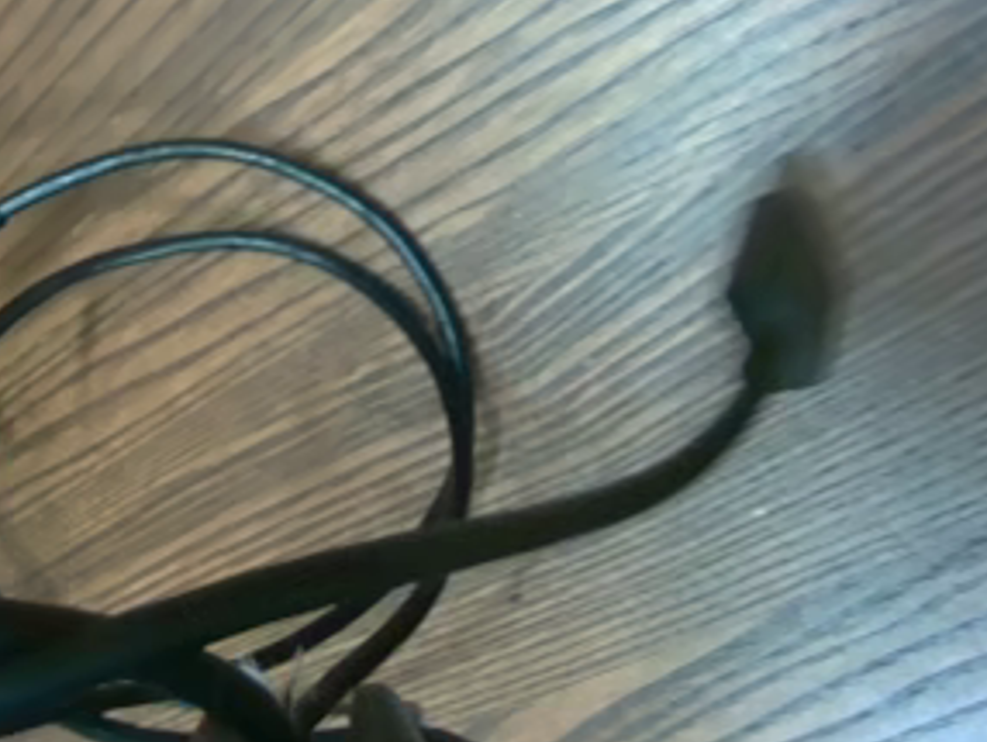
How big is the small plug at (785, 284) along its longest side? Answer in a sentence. The real-world length of the small plug at (785, 284) comes to approximately 4.1 centimetres.
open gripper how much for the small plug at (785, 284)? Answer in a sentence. Measured across, the small plug at (785, 284) comes to 2.1 centimetres.
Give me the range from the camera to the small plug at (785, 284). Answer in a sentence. Measured from the camera, the small plug at (785, 284) is 23.1 centimetres away.
